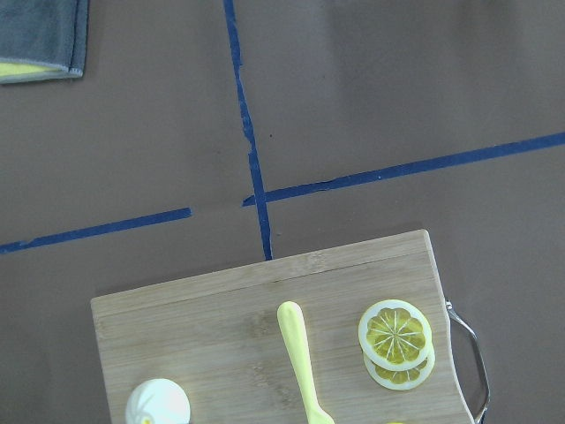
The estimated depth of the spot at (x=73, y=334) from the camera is 43 centimeters.
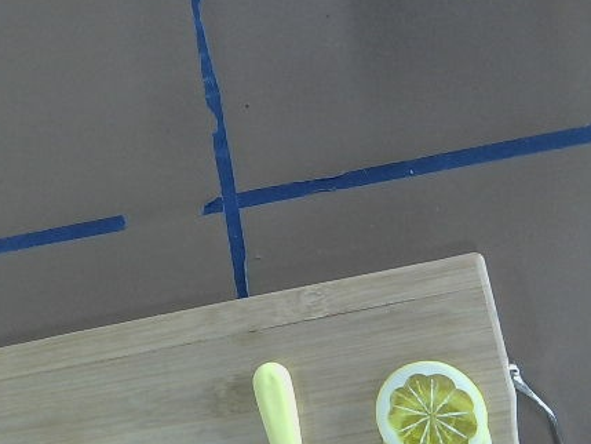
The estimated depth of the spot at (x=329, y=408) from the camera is 37 centimeters.
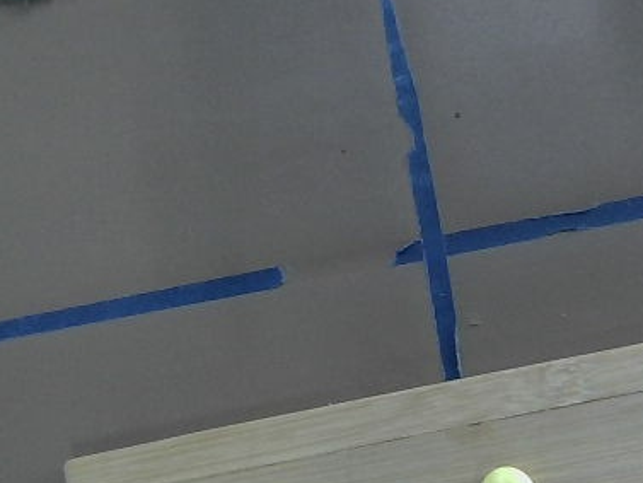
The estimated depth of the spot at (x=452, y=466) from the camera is 33 centimeters.
